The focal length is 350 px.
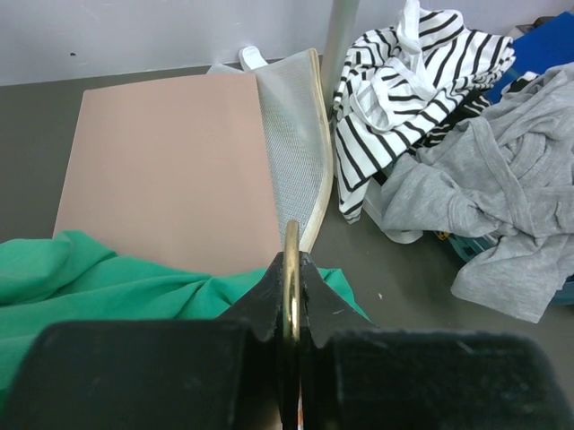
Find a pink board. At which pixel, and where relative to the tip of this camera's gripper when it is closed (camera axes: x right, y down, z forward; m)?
[170,160], offset (-0.147, -0.085, 0.273)

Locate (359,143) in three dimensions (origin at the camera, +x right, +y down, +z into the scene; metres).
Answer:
(0.071, -0.075, 0.365)

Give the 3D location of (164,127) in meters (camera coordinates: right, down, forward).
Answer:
(-0.162, -0.112, 0.445)

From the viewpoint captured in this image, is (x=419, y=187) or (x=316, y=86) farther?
(x=316, y=86)

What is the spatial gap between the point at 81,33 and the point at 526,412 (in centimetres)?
56.3

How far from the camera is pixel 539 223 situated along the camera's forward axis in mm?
315

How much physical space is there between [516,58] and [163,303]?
64.4cm

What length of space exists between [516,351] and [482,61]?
0.48m

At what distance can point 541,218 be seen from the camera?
1.031 feet

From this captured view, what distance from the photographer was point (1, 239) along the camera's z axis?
367 millimetres

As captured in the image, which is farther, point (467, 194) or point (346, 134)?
point (346, 134)

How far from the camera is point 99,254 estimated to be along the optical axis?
12.35 inches

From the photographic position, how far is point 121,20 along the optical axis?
44.2 centimetres

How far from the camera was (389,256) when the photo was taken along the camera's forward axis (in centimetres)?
40.4

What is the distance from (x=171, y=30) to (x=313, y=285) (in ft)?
1.60

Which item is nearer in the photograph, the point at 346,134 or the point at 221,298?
the point at 221,298

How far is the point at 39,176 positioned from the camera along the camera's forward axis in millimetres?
408

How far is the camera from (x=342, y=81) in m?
0.39
